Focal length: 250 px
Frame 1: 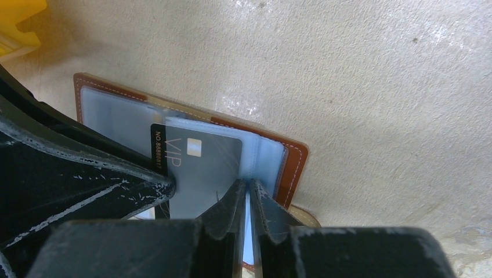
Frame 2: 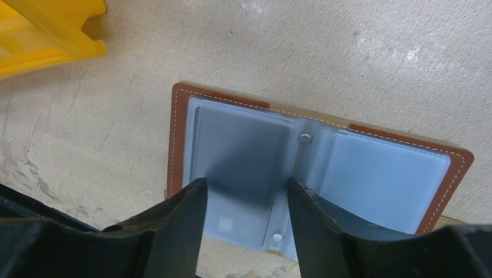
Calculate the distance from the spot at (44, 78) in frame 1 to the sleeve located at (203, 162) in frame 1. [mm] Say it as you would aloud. one hundred thirty-seven millimetres
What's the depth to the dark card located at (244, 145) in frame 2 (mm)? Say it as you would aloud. one hundred forty-five millimetres
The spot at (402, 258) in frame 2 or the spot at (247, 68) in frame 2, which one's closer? the spot at (402, 258) in frame 2
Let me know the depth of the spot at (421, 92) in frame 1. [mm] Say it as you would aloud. one hundred eleven millimetres
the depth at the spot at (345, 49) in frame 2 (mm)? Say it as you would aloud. one hundred twenty-two millimetres
